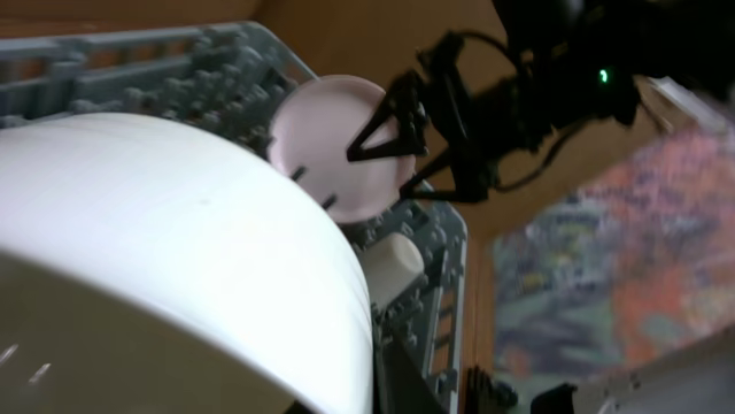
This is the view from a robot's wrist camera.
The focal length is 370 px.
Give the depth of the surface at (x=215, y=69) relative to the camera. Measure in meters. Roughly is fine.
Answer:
0.54 m
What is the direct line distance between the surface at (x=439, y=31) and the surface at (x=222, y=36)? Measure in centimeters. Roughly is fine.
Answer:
43 cm
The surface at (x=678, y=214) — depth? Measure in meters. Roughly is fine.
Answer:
0.80 m
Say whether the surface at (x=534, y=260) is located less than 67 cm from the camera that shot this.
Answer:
no
